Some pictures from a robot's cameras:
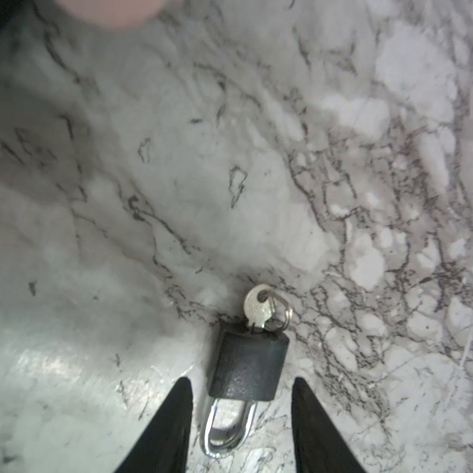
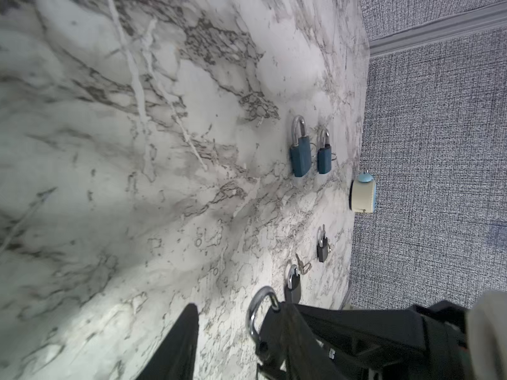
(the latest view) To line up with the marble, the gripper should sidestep left.
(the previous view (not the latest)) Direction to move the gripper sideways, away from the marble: left.
